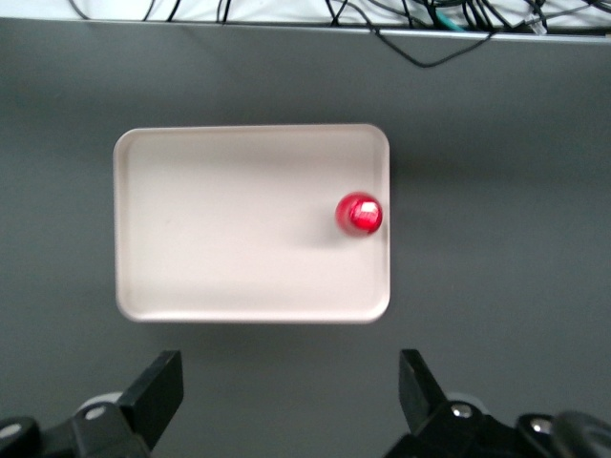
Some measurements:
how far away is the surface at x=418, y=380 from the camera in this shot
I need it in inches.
4.4 inches

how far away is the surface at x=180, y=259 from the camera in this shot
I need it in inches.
20.3 inches

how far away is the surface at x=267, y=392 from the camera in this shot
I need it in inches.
20.1 inches

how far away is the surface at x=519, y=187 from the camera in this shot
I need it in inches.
19.6 inches

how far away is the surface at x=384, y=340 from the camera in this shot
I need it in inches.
19.9 inches

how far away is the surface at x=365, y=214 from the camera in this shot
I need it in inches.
16.7 inches

